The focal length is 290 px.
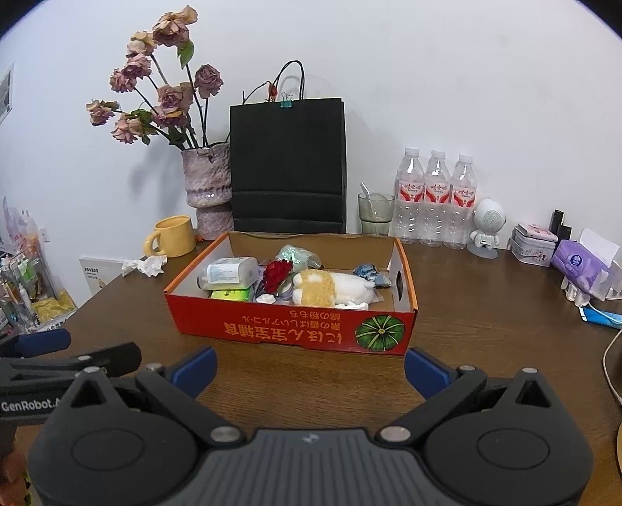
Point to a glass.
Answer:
[375,213]

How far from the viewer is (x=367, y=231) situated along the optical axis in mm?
667

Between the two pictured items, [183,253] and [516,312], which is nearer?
[516,312]

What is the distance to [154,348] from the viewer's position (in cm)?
37.1

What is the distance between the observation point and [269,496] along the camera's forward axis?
0.126ft

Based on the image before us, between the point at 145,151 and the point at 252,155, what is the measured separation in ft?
1.496

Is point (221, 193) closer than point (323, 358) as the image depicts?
No

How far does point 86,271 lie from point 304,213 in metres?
1.193

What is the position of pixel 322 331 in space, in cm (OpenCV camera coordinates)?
(1.3, 6.2, 34.7)

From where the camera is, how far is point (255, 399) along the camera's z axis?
0.991 feet

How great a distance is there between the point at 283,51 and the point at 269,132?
0.239 metres

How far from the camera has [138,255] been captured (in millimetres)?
956

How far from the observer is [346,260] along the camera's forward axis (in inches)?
21.36

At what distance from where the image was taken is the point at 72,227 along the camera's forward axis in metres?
0.989

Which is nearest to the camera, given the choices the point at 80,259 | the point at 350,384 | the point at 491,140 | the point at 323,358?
the point at 350,384

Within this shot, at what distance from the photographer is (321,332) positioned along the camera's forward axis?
1.143ft

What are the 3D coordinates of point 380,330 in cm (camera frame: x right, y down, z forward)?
(8.1, 6.0, 33.4)

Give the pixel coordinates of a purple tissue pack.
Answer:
(579, 264)

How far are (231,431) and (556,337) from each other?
1.707ft

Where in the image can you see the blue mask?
(600,316)
